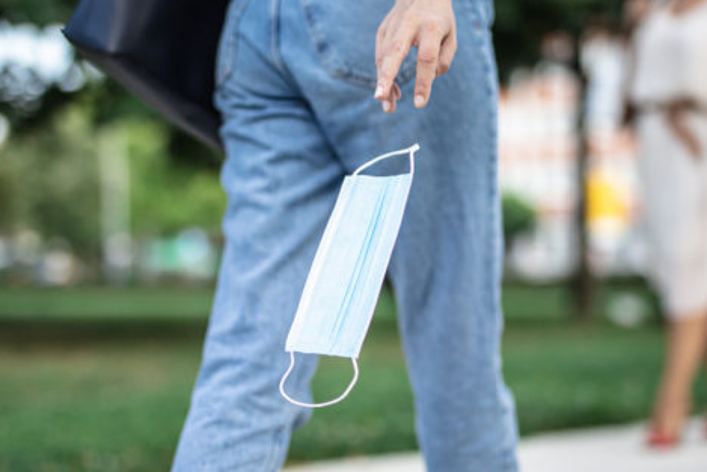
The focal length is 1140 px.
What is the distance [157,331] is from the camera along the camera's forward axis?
13.1m

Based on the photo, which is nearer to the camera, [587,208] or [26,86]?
[26,86]

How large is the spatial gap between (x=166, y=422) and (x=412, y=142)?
3.46m

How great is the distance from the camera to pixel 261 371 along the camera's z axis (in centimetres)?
165

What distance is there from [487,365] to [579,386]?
4790 mm

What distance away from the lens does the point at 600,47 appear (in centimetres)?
1836

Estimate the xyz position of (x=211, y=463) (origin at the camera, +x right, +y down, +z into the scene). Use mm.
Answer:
(-198, 318, 1588)

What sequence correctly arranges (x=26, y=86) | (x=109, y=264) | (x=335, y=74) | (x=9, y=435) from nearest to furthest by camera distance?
(x=335, y=74) < (x=9, y=435) < (x=26, y=86) < (x=109, y=264)

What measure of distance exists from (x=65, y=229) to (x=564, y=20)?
50.8 m

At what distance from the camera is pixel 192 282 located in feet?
168

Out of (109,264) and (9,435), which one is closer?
(9,435)

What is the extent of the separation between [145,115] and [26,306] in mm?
12127

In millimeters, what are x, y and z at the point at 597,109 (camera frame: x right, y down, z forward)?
(4886, -2533, 22651)

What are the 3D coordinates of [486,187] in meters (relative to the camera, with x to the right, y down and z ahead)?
(0.21, -0.08, 1.80)

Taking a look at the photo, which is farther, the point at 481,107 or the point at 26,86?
the point at 26,86

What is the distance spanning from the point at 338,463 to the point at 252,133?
2614 millimetres

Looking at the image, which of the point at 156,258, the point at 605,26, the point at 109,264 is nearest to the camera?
the point at 605,26

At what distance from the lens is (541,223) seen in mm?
73570

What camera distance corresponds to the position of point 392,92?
1.59 metres

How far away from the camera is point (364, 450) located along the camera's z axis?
4470 millimetres

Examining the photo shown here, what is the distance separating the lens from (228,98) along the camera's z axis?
1.80 meters

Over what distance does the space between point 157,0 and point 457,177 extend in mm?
569

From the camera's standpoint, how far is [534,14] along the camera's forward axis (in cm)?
1174
